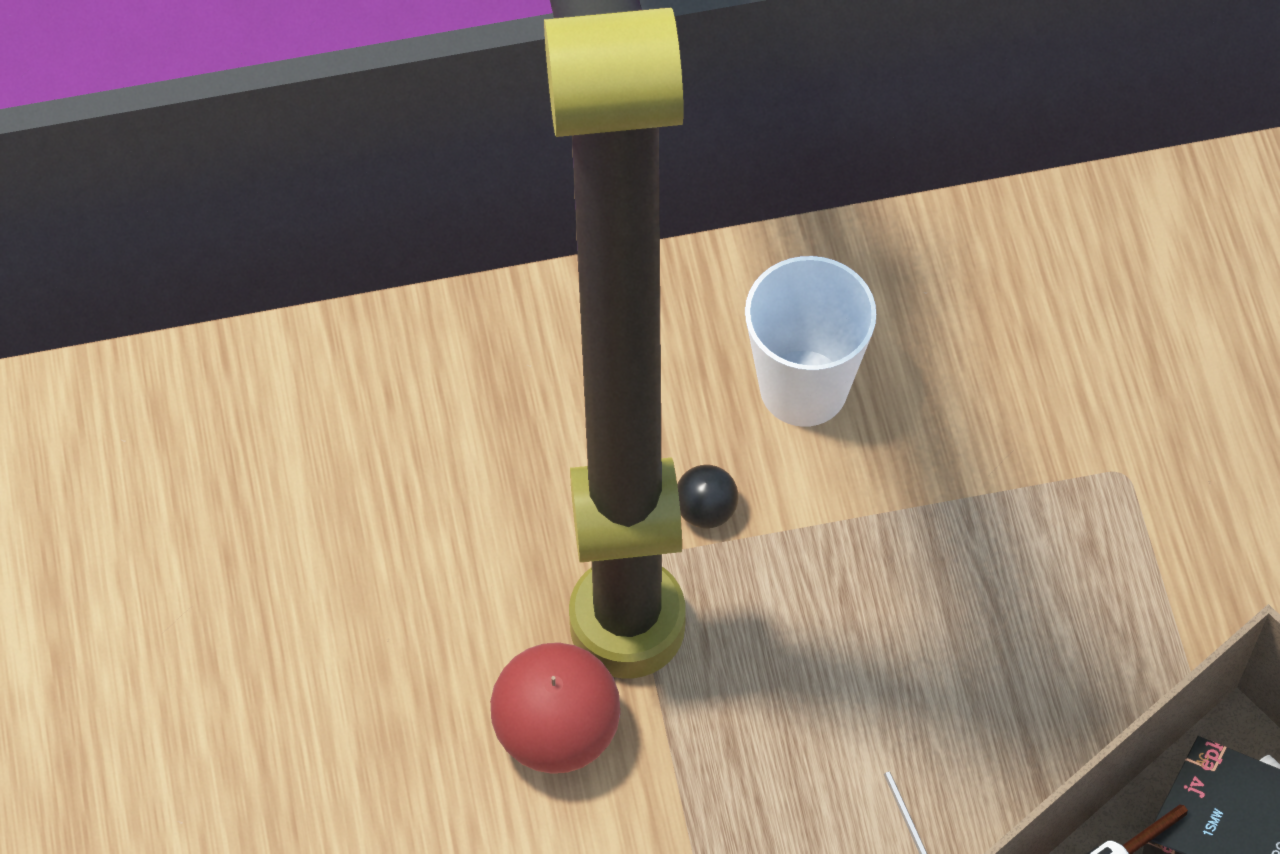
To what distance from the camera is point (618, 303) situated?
1.658m

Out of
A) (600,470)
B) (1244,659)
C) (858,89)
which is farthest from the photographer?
(858,89)

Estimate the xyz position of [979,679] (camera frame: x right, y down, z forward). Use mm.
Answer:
(222, 165, 2026)

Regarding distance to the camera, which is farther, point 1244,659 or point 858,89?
point 858,89

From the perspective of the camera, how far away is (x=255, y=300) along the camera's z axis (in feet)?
7.692

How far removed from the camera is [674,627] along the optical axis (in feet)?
6.583

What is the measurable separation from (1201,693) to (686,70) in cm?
58.3

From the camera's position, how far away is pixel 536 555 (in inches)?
81.47

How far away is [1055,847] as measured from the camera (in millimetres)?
1968

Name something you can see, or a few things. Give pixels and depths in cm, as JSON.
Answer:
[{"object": "ball", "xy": [707, 496], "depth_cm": 204.4}]

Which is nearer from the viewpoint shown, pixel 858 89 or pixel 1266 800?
pixel 1266 800

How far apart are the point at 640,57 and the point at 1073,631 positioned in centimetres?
69.1

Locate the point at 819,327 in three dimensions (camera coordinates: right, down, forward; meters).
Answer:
(0.122, -0.068, 2.113)

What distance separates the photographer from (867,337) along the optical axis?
202.7 cm

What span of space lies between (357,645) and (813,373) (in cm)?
34.9

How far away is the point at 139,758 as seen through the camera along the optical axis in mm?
2002

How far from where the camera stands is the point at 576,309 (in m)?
2.158

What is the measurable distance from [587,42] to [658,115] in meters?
0.050
